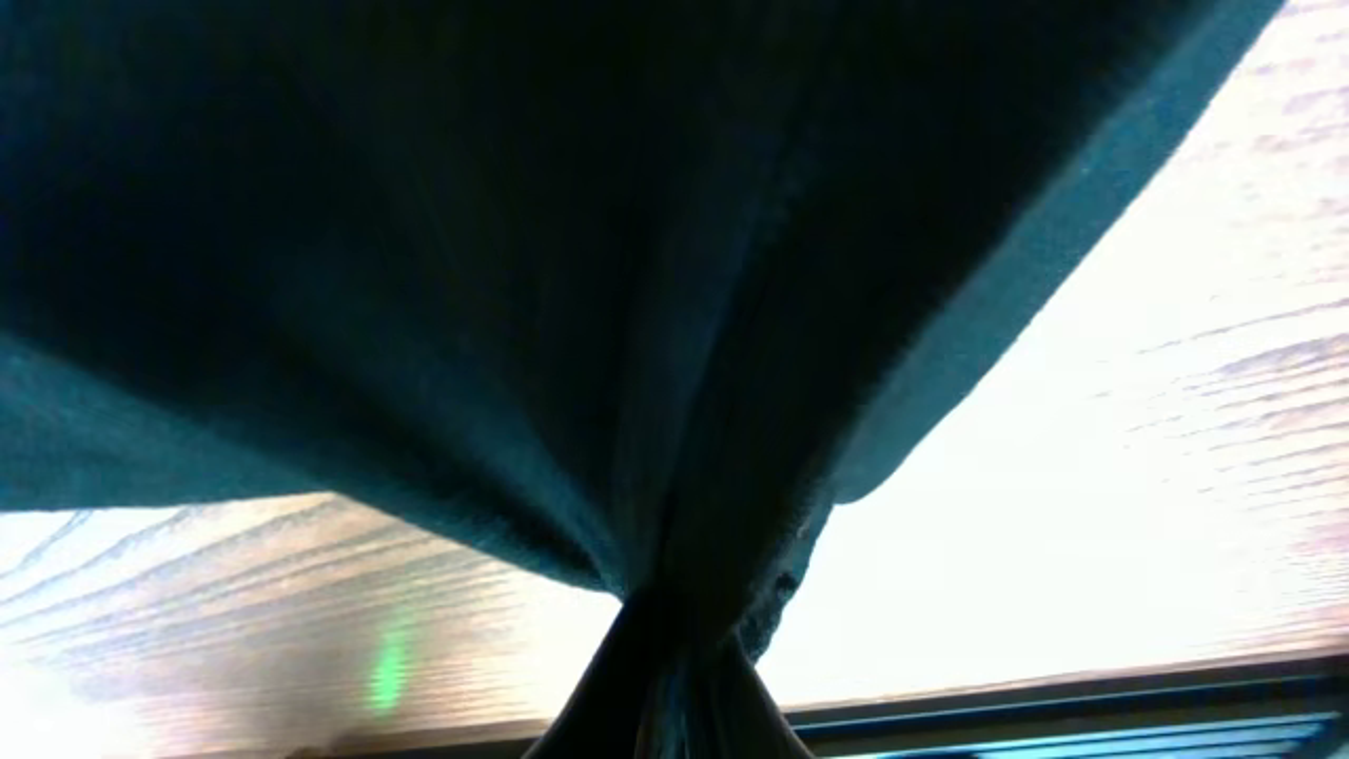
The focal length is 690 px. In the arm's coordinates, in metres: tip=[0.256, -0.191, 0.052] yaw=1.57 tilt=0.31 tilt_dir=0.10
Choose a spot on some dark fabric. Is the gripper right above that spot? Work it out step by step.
Dark fabric: pixel (559, 273)
Going straight down, the gripper lands at: (665, 371)
Offset right in the picture ≈ -0.019 m
Offset up in the picture ≈ 0.016 m
Picture right, in the arm's axes = (cos(yaw), sin(yaw)) = (cos(1.57), sin(1.57)) = (0.001, 1.000)
Picture up, in the arm's axes = (-sin(yaw), cos(yaw)) = (-1.000, 0.001)
Move = offset right × picture right + offset up × picture up = -0.019 × (0.001, 1.000) + 0.016 × (-1.000, 0.001) = (-0.016, -0.019) m
New position = tip + move = (0.256, -0.191) + (-0.016, -0.019) = (0.240, -0.210) m
Distance to move = √((-0.016)² + (-0.019)²) = 0.025 m
Lined up (within 0.02 m)? 0.025 ≥ 0.02, so no
